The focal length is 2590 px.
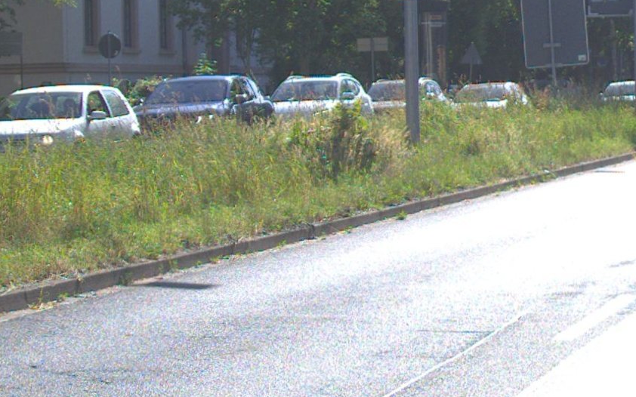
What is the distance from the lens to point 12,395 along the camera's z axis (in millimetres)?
12398

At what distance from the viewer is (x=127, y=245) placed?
18774 millimetres

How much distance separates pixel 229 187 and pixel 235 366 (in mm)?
9039

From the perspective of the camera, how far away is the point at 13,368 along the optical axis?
44.3 ft

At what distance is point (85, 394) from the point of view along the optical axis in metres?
12.4

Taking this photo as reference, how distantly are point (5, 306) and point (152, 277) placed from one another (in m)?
2.69

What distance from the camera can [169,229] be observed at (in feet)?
65.6

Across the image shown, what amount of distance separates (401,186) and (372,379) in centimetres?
1456

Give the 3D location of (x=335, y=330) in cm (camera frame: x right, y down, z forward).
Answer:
(11, 78, 1527)

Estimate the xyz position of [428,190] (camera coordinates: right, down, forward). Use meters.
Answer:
(1.21, -0.09, 28.16)

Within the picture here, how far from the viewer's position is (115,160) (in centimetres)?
2201

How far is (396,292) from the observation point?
58.2ft

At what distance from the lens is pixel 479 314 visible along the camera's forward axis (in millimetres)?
16300

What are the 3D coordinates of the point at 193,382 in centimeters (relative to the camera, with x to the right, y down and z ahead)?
(-61, 89, 1275)

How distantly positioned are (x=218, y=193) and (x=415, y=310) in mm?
5970

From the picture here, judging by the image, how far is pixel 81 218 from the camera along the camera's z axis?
1893 cm

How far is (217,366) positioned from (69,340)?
1588 mm

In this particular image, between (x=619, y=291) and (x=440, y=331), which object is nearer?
(x=440, y=331)

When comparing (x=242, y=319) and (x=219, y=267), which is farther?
(x=219, y=267)

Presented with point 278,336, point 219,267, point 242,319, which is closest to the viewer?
point 278,336

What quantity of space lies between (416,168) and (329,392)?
16230 mm

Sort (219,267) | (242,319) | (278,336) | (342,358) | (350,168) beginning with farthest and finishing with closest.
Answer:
1. (350,168)
2. (219,267)
3. (242,319)
4. (278,336)
5. (342,358)

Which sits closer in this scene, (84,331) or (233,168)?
(84,331)
